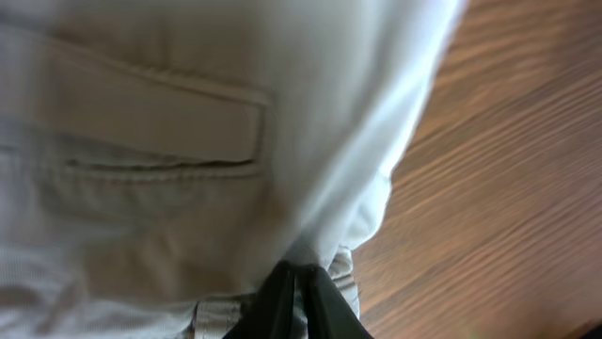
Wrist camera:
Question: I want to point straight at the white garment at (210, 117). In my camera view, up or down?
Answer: up

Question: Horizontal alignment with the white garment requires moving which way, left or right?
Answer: left

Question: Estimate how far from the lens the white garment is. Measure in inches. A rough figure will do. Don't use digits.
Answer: four inches

